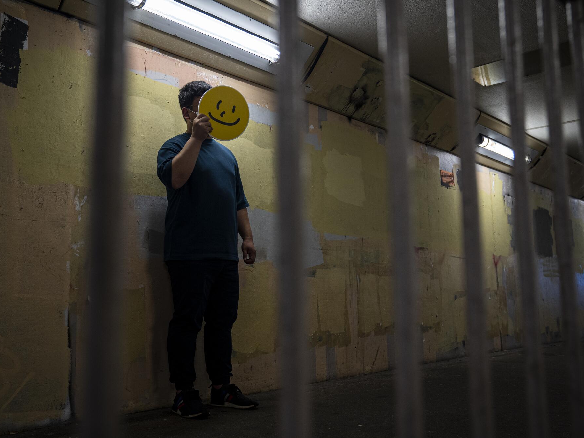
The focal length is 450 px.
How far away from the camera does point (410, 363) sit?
0.57m

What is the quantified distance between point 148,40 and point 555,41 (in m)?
1.67

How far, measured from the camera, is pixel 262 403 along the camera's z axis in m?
1.98

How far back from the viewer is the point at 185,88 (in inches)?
78.4

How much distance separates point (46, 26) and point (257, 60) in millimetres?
999

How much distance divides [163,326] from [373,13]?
186 centimetres

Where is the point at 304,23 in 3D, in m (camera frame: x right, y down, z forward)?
(0.07, -1.04, 2.39)

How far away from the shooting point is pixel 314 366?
2.51 metres

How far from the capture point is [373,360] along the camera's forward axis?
9.50 feet

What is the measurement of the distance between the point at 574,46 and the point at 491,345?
3646 millimetres

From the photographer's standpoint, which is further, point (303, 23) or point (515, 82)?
point (303, 23)

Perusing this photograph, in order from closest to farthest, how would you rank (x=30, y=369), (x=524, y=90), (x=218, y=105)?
(x=30, y=369), (x=218, y=105), (x=524, y=90)

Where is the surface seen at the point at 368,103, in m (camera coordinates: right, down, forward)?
(0.50, -0.76, 3.00)

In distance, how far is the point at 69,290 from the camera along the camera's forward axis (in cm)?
166

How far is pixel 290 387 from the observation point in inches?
18.7

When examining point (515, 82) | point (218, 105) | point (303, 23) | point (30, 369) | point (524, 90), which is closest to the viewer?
point (515, 82)

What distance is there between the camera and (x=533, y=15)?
2.41 m

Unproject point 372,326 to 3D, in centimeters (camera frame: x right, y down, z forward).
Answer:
(52, 70, 293)

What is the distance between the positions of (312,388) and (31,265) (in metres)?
1.50

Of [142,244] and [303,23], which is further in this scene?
[303,23]

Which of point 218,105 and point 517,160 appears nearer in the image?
point 517,160

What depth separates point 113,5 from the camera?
412mm

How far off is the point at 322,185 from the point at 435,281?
1.34 meters
